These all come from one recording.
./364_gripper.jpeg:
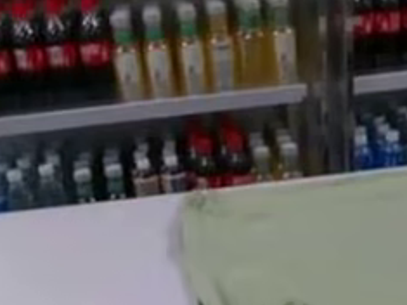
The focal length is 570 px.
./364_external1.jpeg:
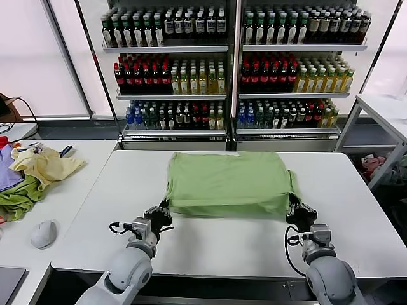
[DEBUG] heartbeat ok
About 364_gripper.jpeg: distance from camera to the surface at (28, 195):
1.39 m.
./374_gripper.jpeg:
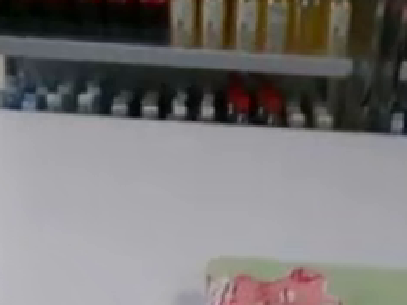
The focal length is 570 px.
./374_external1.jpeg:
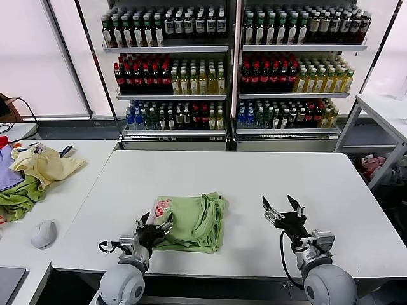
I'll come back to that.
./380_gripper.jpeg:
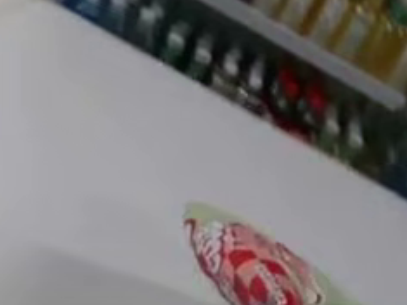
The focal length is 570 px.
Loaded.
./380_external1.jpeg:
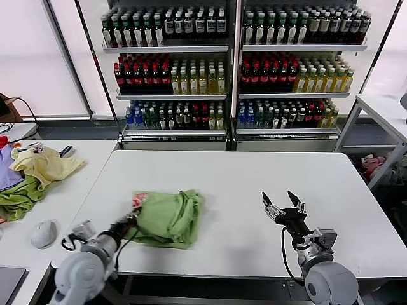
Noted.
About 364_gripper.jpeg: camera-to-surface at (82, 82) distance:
1.37 m.
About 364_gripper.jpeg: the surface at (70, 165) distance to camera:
1.52 m.
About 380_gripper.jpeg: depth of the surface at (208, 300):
0.32 m.
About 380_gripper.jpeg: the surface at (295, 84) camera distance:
1.44 m.
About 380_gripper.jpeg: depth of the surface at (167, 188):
0.40 m.
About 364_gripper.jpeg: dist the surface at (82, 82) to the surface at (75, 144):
0.29 m.
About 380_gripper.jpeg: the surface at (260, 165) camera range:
0.49 m.
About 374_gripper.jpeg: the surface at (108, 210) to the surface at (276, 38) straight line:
1.06 m.
